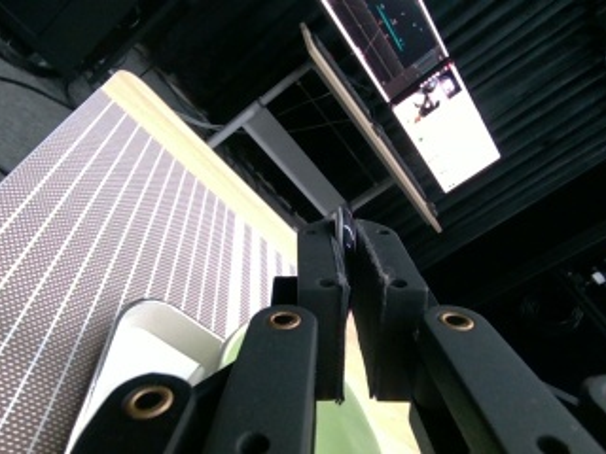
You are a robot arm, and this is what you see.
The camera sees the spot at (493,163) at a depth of 2.151 meters.
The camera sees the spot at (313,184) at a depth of 2.192 meters.
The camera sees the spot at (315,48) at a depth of 1.567 meters.
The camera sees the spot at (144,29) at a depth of 1.361 meters.
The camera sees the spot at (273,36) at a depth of 1.988 meters.
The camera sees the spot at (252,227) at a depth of 0.406 meters.
